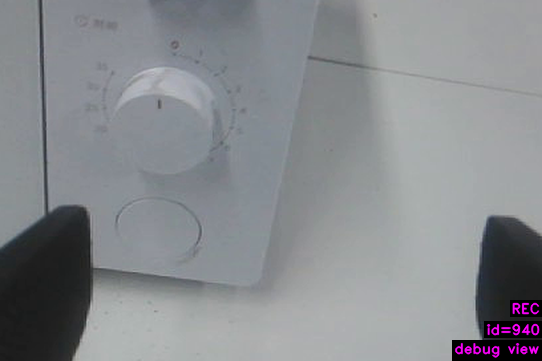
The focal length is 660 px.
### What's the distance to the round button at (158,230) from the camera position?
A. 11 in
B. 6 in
A. 11 in

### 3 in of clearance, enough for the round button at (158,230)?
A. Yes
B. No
A. Yes

